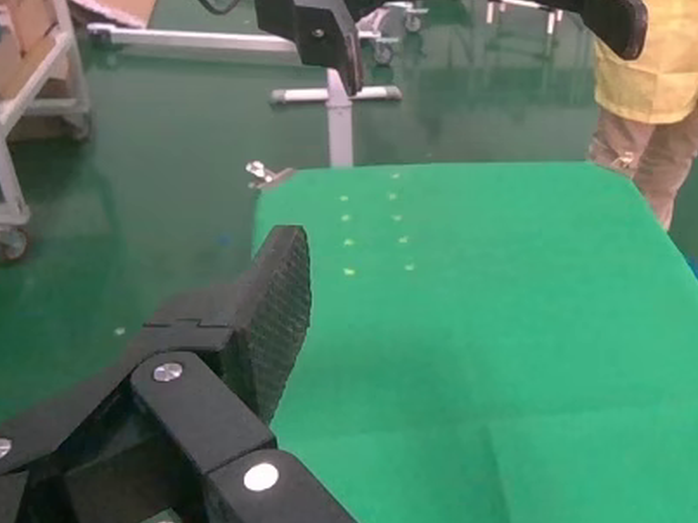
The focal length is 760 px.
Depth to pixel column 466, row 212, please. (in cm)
The depth is 106.0 centimetres.
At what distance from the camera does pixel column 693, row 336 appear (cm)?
Looks like 80.8 centimetres.
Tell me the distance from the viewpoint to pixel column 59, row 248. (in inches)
About 85.0 inches from the camera.
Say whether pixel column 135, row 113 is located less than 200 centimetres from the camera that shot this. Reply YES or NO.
NO
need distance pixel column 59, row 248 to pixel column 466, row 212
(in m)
About 1.423 metres.
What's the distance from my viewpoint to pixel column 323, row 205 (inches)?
Roughly 44.2 inches.
